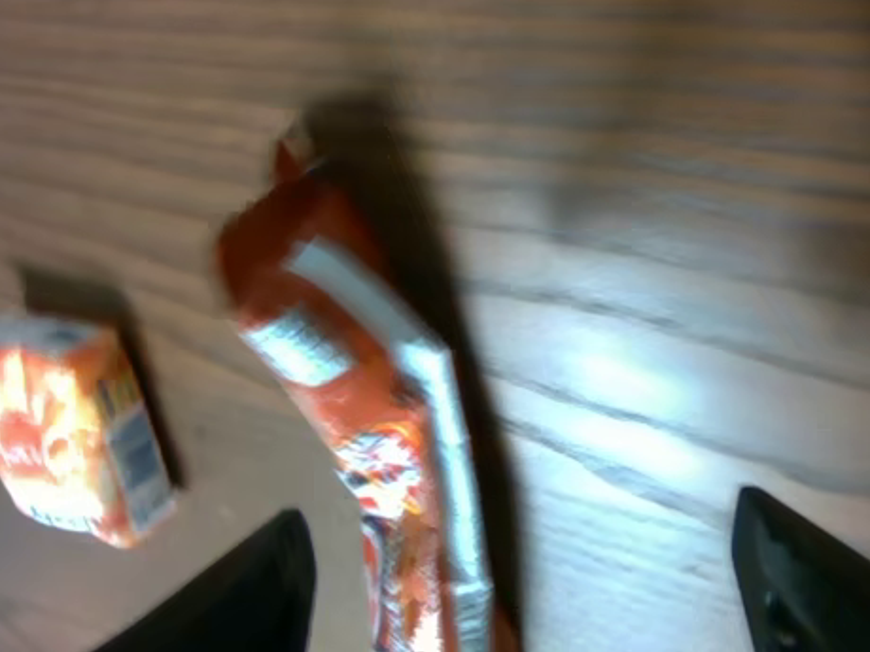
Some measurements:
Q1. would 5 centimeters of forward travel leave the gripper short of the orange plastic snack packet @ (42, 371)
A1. yes

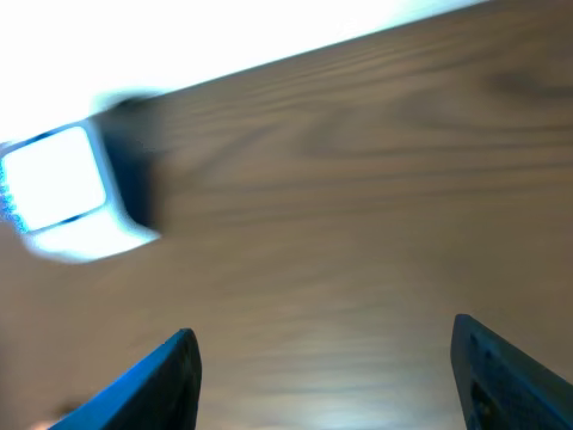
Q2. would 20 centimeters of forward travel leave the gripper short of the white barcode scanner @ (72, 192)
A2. yes

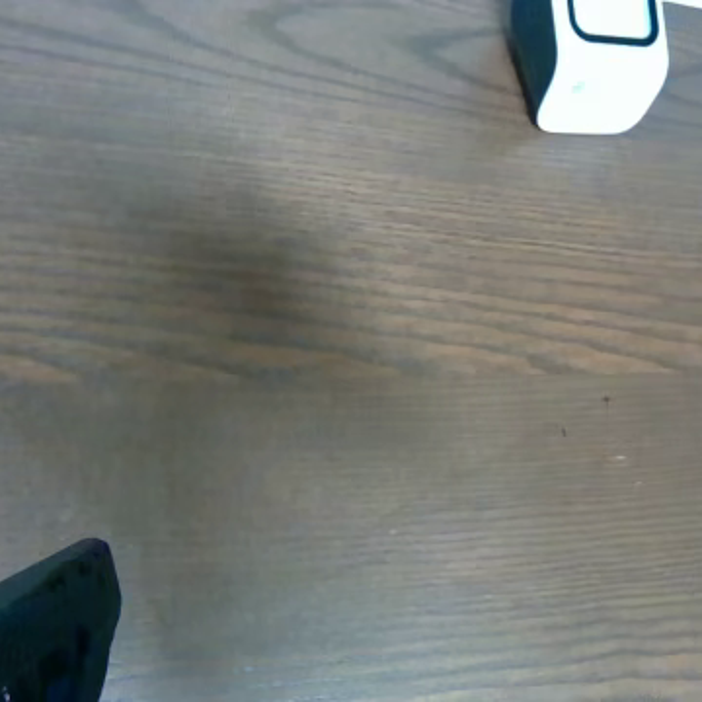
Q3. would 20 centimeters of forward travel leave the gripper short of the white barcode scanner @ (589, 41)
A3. yes

